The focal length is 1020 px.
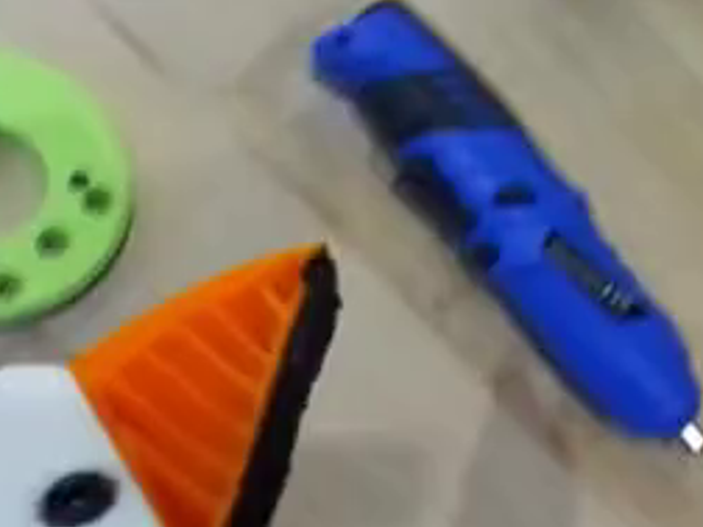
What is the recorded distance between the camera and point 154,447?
0.172 meters

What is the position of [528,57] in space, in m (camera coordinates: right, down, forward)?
(0.075, -0.088, 0.427)

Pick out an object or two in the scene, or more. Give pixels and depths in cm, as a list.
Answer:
- screwdriver [509, 227]: 37.0 cm

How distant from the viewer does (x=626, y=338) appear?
1.217 feet

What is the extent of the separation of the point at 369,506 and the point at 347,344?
0.059 m

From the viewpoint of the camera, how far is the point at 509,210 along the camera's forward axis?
370mm

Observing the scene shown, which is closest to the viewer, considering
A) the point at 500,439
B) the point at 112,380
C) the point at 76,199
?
the point at 112,380

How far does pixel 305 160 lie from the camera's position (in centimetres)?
39.0

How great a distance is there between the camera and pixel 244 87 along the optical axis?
0.387 metres

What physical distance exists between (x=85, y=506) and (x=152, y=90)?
0.787 ft

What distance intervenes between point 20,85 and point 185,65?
60 millimetres

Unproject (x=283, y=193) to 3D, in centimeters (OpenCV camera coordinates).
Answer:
(-2.4, -2.6, 38.5)

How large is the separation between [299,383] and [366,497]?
7.97 inches

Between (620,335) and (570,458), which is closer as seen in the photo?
(620,335)

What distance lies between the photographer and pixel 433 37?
0.379m

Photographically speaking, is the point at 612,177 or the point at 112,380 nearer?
the point at 112,380

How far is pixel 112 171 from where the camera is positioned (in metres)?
0.349

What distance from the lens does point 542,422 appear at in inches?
15.84
